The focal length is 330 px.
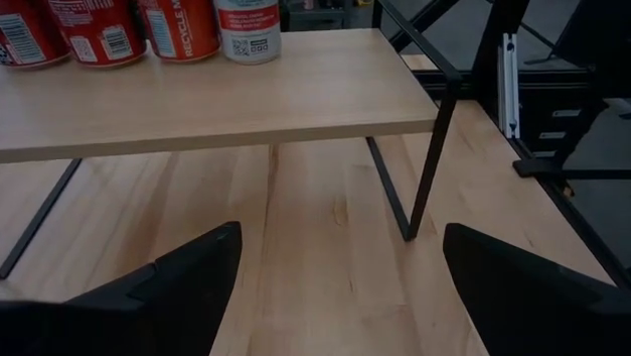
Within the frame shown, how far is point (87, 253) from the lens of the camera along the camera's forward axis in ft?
1.07

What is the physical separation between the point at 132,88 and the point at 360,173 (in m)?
0.26

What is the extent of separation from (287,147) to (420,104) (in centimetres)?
23.2

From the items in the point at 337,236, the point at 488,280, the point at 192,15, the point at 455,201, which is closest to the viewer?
the point at 488,280

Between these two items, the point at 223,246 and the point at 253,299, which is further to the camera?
the point at 253,299

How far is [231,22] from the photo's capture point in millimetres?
287

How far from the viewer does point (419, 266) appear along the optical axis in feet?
1.03

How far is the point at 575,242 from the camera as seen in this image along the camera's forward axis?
0.33 meters

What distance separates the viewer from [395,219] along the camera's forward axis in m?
0.36

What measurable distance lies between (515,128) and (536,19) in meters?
3.73

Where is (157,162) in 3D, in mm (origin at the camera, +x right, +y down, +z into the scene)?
(-209, -20, 431)

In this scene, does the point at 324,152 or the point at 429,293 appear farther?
the point at 324,152

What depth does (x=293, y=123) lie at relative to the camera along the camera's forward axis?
240 millimetres

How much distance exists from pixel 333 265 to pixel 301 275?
33 millimetres

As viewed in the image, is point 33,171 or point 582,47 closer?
point 33,171

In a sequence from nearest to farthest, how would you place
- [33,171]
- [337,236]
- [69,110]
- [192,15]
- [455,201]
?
[69,110] < [192,15] < [337,236] < [455,201] < [33,171]

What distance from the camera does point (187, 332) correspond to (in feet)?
0.23

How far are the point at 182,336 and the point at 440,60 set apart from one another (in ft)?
0.78

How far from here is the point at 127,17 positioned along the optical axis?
0.947ft

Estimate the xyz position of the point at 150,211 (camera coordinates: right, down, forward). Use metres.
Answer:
(-0.187, 0.038, 0.368)

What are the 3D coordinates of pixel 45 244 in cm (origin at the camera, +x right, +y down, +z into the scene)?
(-28.0, 6.9, 33.5)

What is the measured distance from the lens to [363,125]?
24.0 cm

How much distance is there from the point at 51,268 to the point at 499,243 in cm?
38.8
